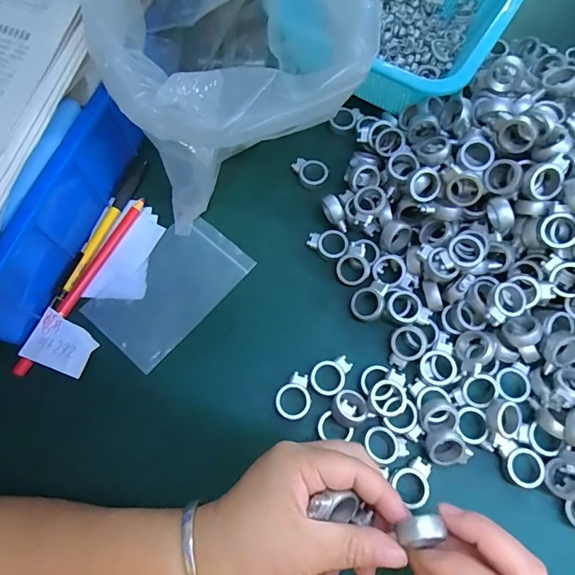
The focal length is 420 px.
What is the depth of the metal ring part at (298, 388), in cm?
31.2
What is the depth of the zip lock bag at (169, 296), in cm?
34.6
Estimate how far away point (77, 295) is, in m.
0.340
